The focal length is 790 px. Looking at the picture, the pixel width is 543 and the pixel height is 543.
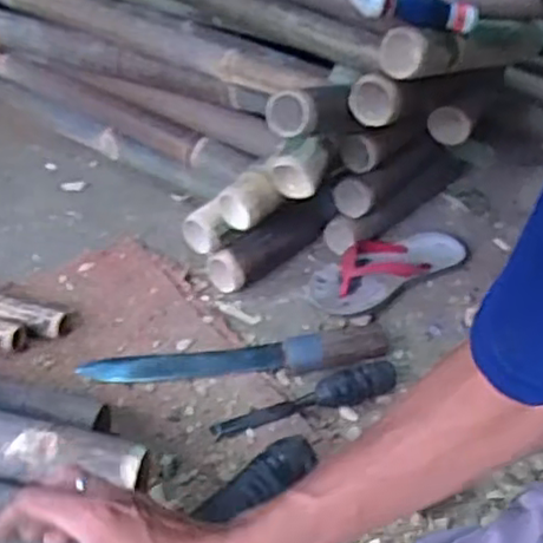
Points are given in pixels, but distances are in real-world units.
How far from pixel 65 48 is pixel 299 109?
429 mm

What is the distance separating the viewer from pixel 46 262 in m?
0.963

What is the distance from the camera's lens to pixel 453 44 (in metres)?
0.735

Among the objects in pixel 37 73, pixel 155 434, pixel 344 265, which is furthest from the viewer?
pixel 37 73

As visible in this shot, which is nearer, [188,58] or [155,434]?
[155,434]

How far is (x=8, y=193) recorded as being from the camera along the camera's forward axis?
1069mm

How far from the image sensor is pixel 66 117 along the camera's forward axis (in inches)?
45.50

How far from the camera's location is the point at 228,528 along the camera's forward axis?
1.372 ft

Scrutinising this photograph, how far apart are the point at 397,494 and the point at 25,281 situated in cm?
64.1

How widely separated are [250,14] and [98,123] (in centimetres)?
28.0

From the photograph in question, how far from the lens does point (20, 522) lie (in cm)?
44.0

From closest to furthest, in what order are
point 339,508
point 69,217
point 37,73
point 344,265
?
point 339,508
point 344,265
point 69,217
point 37,73

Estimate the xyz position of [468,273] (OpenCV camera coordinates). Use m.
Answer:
(0.243, 0.002, 0.969)

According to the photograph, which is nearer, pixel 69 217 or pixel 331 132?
pixel 331 132

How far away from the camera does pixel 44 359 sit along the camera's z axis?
830 mm

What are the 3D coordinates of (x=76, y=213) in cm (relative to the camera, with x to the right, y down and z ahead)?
(-25.3, -7.6, 103.9)

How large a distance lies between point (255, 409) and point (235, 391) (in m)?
0.033

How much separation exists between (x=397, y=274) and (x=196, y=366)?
273mm

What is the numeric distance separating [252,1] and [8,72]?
432 millimetres

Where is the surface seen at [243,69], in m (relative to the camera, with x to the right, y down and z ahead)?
(-0.031, -0.228, 0.897)

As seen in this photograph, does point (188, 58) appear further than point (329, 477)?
Yes

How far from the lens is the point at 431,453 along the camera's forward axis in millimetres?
406

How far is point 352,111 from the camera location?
806 mm
